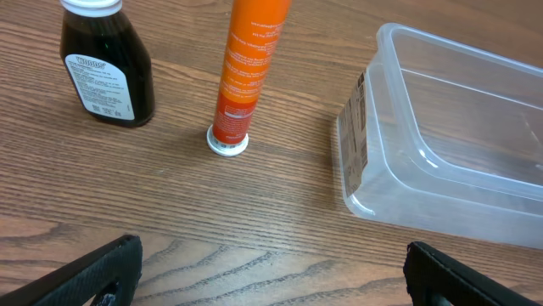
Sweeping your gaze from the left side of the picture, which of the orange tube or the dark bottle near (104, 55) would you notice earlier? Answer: the dark bottle
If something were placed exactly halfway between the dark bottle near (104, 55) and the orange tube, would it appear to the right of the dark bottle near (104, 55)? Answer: yes
